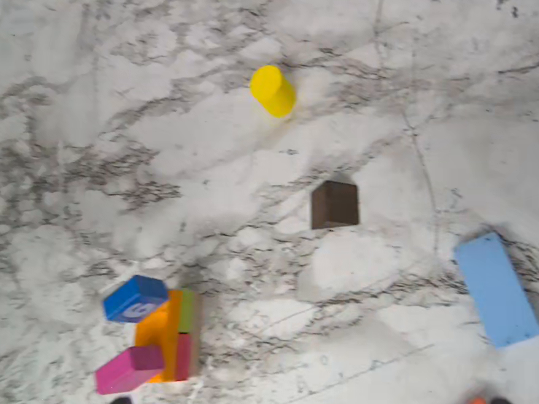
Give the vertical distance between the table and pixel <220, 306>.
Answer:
roughly 0.0 inches
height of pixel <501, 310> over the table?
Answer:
roughly 0.6 inches
